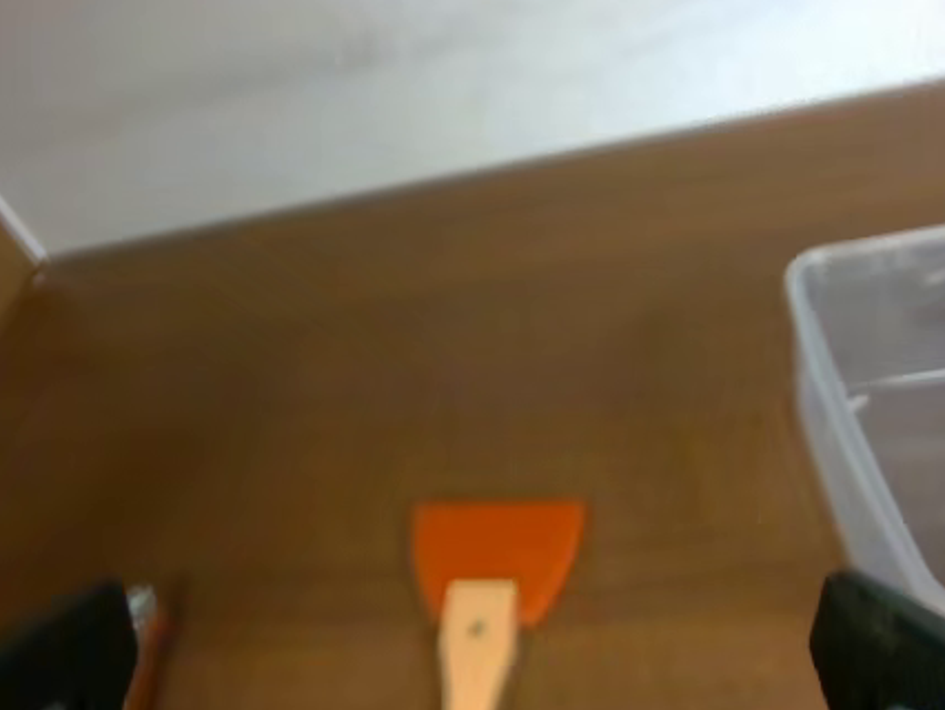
Does a forward move of 5.4 inches take the gripper's fingertips past the handle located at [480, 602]? Yes or no?

No.

Gripper fingertips to the orange blade, straight line: at most 17 inches? Yes or no?

Yes.

